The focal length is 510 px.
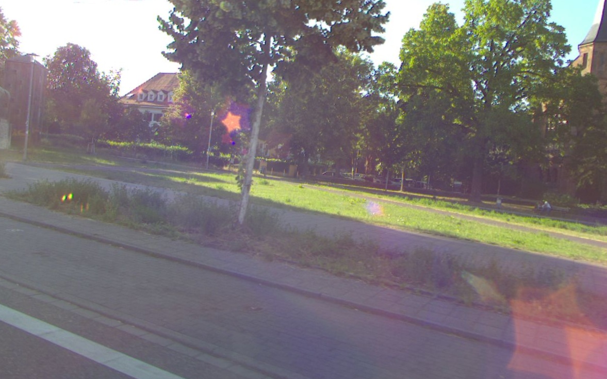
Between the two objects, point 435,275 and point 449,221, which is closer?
point 435,275

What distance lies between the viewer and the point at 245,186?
29.4ft

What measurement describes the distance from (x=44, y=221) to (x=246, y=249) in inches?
144

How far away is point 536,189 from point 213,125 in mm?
44578

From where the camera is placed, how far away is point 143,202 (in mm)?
11133

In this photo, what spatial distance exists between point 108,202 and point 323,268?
510cm

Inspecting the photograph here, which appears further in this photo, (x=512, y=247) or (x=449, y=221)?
(x=449, y=221)

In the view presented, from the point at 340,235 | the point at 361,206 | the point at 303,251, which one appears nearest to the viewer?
the point at 303,251

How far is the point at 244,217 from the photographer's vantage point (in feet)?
29.6

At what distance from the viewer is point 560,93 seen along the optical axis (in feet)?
126

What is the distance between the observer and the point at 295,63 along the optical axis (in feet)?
29.0

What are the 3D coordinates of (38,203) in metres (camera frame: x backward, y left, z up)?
(-10.18, 5.43, -0.28)

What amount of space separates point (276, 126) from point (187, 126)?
1155 cm

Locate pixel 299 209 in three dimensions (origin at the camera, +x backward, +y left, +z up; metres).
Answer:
(-15.16, 0.13, -0.56)

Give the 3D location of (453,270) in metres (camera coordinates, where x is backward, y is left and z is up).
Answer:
(-7.87, -2.26, -1.18)

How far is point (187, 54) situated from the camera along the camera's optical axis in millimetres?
8529

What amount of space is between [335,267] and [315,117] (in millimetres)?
36963

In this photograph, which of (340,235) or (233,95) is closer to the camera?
(233,95)

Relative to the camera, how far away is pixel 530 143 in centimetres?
3766

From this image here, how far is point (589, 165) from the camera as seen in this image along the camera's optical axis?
125ft

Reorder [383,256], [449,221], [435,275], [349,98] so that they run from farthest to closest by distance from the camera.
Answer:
[349,98] > [449,221] > [383,256] > [435,275]

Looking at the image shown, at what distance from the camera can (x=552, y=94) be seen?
39070 mm

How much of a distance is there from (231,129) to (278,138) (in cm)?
771
